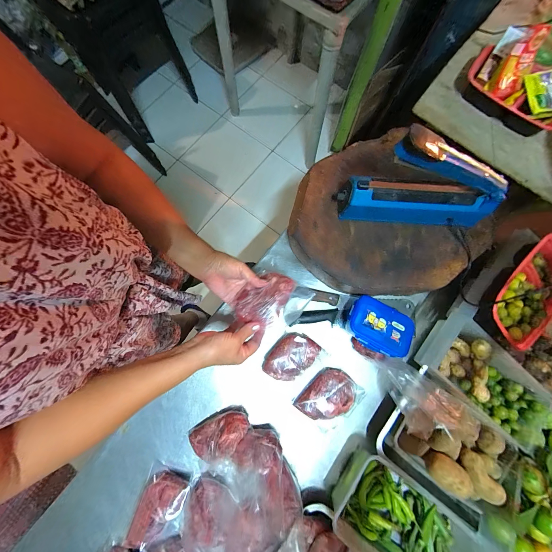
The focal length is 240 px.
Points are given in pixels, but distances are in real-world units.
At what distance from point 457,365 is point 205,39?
222.2 cm

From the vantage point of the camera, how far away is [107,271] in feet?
0.767

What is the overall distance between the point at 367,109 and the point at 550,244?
966 mm

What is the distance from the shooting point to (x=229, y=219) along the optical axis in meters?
1.333

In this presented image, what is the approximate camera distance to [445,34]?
796 mm

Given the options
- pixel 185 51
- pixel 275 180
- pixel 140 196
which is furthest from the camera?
pixel 185 51

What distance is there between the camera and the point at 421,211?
49.4cm

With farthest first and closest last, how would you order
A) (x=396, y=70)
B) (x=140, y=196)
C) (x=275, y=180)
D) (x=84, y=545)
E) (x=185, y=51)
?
(x=185, y=51) > (x=275, y=180) > (x=396, y=70) > (x=84, y=545) > (x=140, y=196)

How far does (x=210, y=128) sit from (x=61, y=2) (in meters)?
0.713

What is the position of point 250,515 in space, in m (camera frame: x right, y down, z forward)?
(-0.050, 0.473, 0.477)

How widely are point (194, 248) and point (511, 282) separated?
0.578m

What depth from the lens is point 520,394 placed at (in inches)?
20.68

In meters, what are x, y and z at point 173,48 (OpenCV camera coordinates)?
(-0.557, -1.242, 1.311)

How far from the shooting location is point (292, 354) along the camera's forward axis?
0.543m

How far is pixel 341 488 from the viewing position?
513 millimetres

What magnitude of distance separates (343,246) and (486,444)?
0.498 meters

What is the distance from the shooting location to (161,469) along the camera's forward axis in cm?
51.6

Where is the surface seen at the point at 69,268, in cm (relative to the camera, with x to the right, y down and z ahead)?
(-17.1, -0.6, 19.9)

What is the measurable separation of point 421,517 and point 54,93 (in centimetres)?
87.2

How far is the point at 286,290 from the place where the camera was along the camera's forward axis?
454mm

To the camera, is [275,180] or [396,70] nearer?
[396,70]

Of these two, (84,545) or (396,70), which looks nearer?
(84,545)
